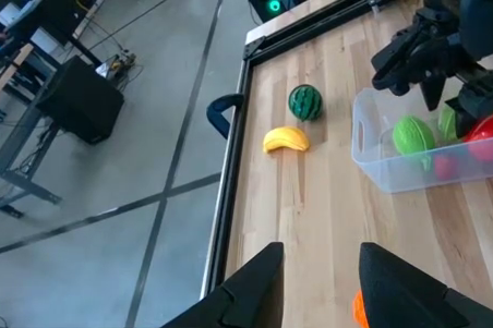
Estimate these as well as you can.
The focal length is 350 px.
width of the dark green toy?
About 59 mm.

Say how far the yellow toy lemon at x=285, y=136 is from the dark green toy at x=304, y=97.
About 75 mm.

